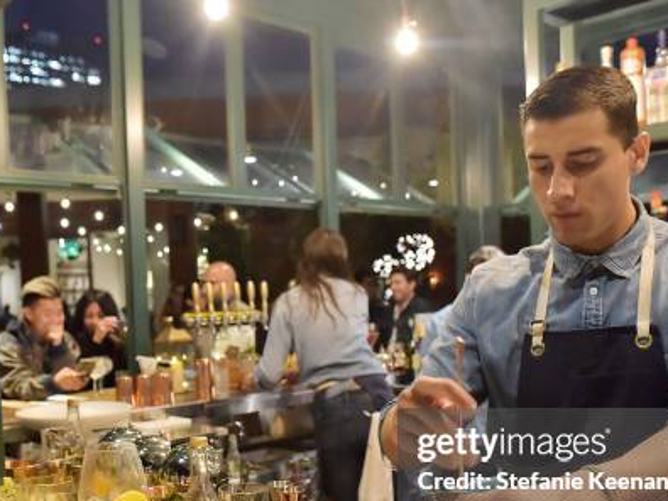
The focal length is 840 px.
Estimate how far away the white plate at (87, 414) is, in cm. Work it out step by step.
Opposite edges: (14, 414), (131, 414)
Real size ~ 38.8 cm
Size in the image = 131 - 14 = 117 px
Depth = focal length * real size / size in the image = 840 * 38.8 / 117 = 278.6 cm
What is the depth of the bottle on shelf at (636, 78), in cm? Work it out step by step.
Opposite edges: (637, 39), (639, 123)
Real size ~ 29.8 cm
Size in the image = sqrt((639 - 637)**2 + (123 - 39)**2) = 84 px
Depth = focal length * real size / size in the image = 840 * 29.8 / 84 = 298.0 cm
